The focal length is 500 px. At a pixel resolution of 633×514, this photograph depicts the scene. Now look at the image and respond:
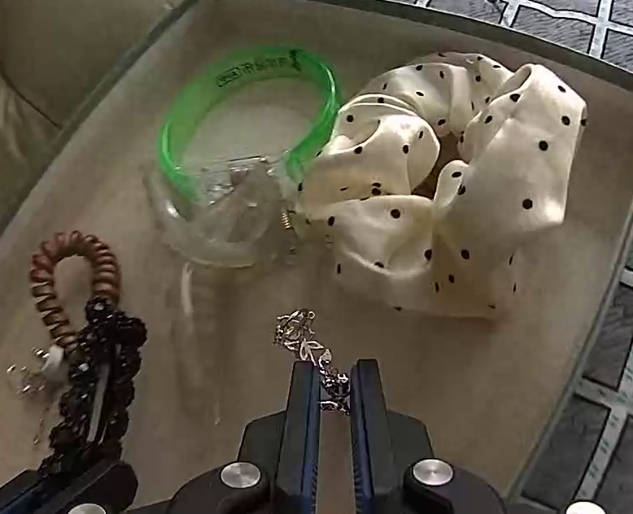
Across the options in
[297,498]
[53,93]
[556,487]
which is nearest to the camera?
[297,498]

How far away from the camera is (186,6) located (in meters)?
0.21

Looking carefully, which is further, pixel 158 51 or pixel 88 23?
pixel 88 23

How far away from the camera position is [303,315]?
15.7cm

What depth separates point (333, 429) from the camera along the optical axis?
0.14m

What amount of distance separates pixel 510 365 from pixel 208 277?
0.10 m

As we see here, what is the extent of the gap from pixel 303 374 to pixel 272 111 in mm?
123

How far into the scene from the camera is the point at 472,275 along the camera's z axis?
115mm

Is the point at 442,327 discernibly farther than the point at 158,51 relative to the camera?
No

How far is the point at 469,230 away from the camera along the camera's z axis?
4.29 inches

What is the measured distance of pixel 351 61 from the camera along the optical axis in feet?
0.62

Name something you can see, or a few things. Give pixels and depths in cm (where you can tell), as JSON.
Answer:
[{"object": "dotted scrunchie", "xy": [450, 177], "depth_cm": 11.7}, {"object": "thin silver chain", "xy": [299, 336]}]

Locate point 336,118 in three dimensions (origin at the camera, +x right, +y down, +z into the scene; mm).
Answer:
(7, -46, 163)

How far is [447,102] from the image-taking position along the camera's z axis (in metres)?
0.15

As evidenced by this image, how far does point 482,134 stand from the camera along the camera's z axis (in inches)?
4.40

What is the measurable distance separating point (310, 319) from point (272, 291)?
0.056 ft

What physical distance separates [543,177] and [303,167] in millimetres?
80

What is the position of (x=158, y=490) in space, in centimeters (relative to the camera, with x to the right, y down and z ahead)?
(-5.3, 7.7, 14.8)
